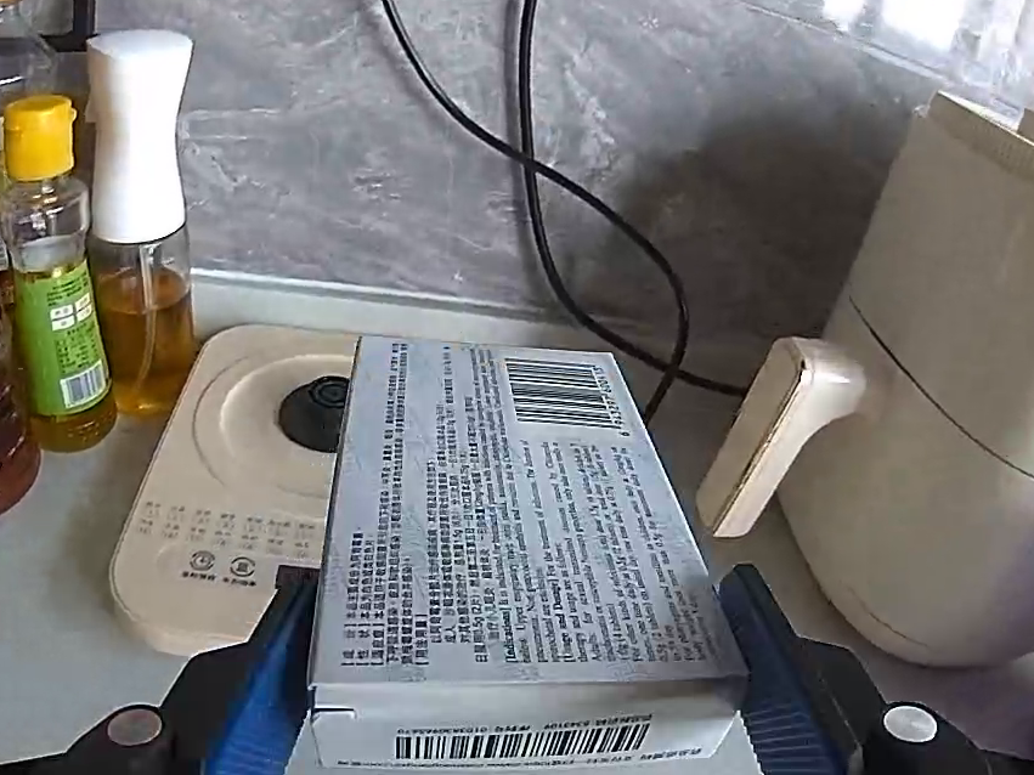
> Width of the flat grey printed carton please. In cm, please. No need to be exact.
Approx. 6 centimetres
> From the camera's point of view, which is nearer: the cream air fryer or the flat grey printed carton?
The flat grey printed carton
